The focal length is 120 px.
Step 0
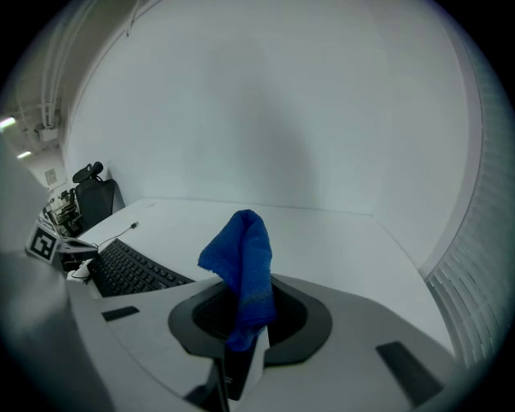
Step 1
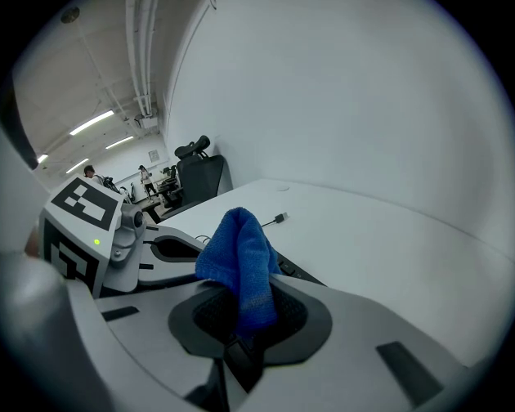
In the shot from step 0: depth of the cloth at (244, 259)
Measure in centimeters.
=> 9.5 centimetres
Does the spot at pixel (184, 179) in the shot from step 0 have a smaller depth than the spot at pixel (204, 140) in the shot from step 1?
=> yes
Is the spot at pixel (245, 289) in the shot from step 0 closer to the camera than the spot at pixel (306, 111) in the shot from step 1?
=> yes
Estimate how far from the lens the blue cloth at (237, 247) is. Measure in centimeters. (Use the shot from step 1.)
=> 10.0 centimetres
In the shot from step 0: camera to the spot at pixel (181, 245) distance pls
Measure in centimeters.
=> 24.8 centimetres
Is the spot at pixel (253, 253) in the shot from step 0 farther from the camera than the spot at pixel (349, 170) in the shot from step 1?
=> no
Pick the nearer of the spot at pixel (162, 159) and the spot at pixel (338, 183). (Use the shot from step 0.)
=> the spot at pixel (338, 183)
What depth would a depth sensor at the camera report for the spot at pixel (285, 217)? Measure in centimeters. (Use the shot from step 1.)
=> 25.3 centimetres
